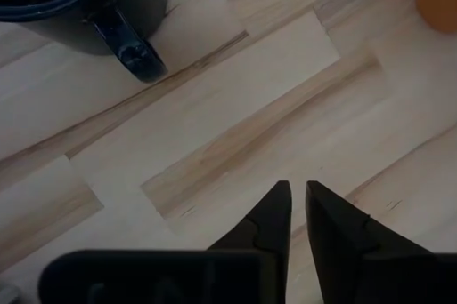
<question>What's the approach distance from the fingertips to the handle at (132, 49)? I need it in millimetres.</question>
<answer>55 millimetres.</answer>
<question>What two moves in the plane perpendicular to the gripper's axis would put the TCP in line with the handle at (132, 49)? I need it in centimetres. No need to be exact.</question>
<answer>Left 8 centimetres, up 5 centimetres.</answer>
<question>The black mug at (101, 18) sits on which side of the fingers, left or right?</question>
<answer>Left.</answer>
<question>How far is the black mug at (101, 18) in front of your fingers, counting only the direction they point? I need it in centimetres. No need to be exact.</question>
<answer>5 centimetres.</answer>
